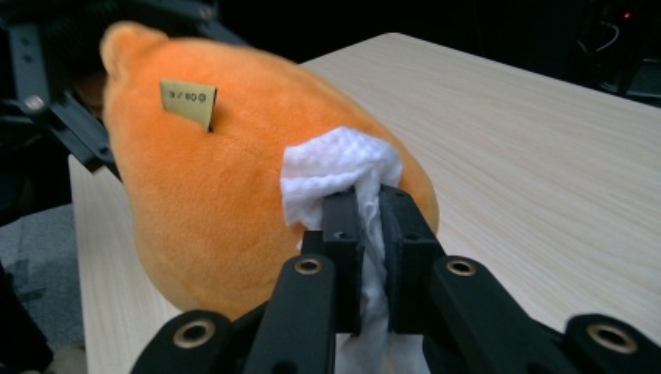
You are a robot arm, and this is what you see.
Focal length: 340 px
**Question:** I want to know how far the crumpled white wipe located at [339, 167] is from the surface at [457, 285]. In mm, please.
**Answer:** 48 mm.

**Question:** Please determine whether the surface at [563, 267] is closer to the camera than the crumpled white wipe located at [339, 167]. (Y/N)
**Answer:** N.

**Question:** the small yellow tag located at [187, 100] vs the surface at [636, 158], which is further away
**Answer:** The surface at [636, 158].

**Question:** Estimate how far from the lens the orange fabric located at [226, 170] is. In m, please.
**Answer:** 0.096 m.

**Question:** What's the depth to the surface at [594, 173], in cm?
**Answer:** 32.0 cm.

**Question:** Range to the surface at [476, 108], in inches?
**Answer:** 17.0 in.

